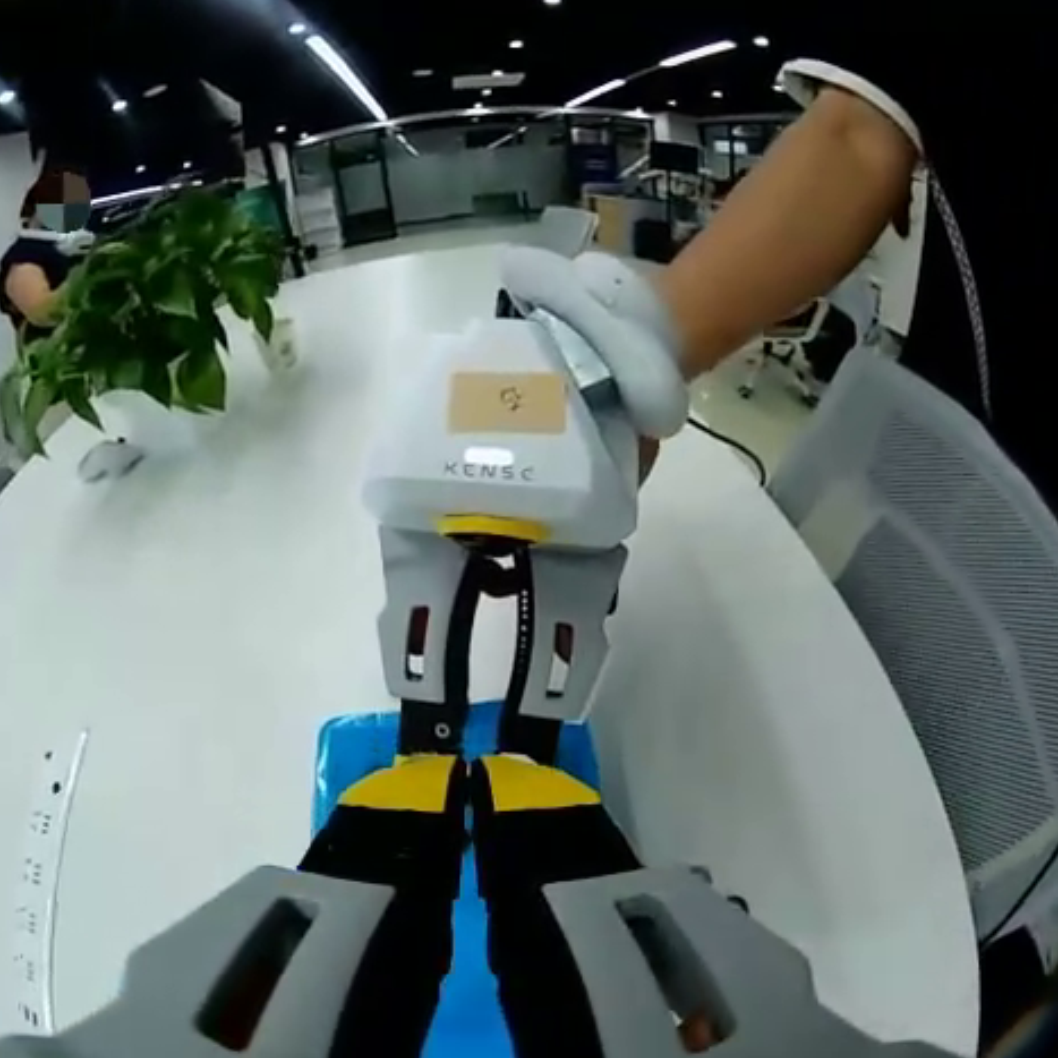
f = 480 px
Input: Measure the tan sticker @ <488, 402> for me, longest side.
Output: 25 mm
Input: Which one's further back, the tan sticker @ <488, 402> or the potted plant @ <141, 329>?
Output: The potted plant
